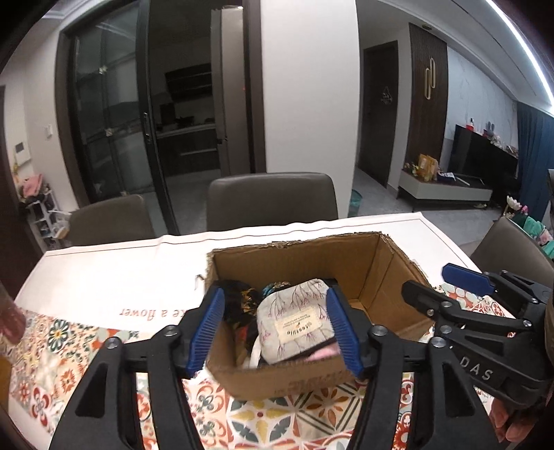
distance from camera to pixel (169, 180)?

Maybe 305.5 centimeters.

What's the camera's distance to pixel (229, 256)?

25.1 centimeters or so.

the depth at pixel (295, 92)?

I'd say 101.8 centimeters.

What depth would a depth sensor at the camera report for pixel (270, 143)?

It's 119.2 centimeters away.

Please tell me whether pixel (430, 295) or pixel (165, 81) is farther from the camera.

Looks like pixel (165, 81).

